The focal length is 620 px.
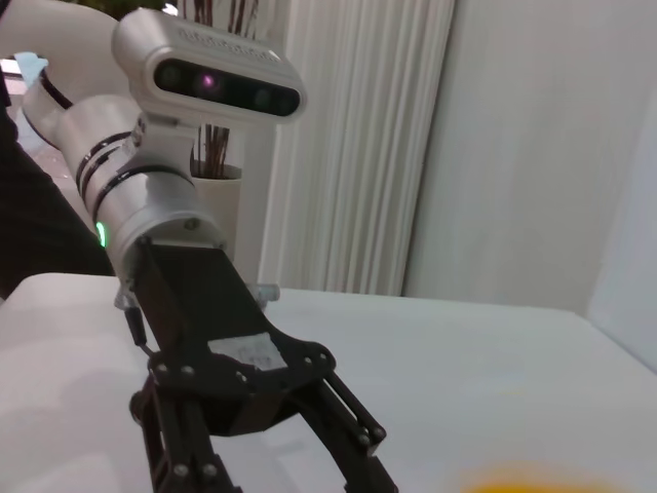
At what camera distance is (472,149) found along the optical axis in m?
1.427

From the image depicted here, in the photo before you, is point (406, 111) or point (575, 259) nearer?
point (575, 259)

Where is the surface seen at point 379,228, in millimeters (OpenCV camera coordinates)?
(124, -54, 1750)

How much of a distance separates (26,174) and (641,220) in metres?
0.870

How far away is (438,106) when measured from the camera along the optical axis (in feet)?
5.567

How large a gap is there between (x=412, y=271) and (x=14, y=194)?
1114 millimetres

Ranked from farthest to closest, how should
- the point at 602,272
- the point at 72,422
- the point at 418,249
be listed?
the point at 418,249
the point at 602,272
the point at 72,422

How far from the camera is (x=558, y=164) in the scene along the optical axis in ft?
3.391

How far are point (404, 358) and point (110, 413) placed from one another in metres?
0.237

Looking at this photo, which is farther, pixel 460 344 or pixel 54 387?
pixel 460 344

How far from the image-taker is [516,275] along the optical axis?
114.9cm

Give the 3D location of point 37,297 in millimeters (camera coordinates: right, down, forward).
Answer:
(-256, 43, 539)

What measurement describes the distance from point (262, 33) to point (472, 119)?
0.595 meters

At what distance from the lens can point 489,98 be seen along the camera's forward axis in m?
1.355

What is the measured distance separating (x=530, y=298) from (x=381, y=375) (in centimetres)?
67.5

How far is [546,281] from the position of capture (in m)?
1.035

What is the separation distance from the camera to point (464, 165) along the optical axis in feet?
4.830

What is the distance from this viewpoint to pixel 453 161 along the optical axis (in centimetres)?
154.9

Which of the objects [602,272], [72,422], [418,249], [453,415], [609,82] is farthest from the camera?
[418,249]

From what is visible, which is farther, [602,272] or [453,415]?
[602,272]

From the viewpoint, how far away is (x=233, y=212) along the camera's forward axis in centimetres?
182.7

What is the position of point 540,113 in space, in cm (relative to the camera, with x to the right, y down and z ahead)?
(36.7, -24.0, 112.0)

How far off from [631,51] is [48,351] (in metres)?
0.832
